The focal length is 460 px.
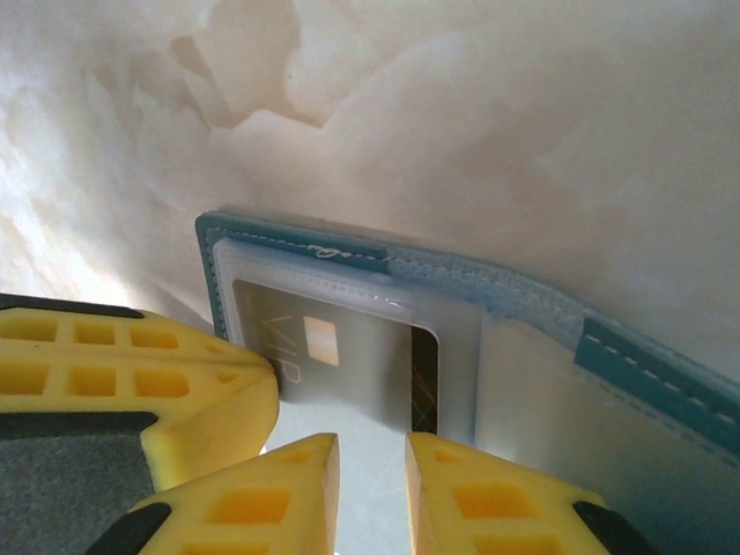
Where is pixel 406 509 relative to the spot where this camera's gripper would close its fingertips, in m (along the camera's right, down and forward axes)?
(0.008, 0.019, 0.014)

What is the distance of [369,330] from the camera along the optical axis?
0.301ft

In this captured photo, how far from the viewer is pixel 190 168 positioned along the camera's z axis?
0.12m

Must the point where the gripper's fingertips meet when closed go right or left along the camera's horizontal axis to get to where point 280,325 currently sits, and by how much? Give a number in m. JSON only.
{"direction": "left", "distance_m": 0.022}

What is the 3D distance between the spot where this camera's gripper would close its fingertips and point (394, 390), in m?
0.01

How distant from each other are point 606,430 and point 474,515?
0.03 metres

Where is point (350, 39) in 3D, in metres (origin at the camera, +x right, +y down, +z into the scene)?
(-0.003, -0.044, 0.081)

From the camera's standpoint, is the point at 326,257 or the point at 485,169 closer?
the point at 485,169

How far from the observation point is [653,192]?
6.5 centimetres

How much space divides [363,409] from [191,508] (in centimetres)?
4.5

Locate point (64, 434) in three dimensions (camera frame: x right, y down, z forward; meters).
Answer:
(-0.047, 0.023, 0.069)

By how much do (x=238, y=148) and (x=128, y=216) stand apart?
0.06m

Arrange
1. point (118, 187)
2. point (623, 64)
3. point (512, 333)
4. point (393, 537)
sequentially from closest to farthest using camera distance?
point (623, 64)
point (512, 333)
point (393, 537)
point (118, 187)

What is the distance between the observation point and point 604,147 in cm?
6.6

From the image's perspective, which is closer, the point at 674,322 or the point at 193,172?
the point at 674,322

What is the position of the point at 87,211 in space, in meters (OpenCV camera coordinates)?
(-0.101, -0.025, 0.160)

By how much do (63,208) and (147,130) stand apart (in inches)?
2.91

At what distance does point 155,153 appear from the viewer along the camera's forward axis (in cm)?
12.6

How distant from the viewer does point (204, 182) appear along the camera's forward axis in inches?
4.69

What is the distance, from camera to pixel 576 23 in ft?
0.20

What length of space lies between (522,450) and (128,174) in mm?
131

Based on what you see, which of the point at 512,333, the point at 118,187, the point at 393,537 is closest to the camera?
the point at 512,333

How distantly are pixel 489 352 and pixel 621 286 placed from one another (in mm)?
25

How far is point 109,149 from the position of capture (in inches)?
5.42

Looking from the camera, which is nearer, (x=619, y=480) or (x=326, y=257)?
(x=619, y=480)

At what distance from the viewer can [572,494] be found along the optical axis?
0.213ft

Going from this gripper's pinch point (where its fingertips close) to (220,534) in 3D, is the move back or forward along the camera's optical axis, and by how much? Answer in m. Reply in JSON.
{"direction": "back", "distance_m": 0.036}
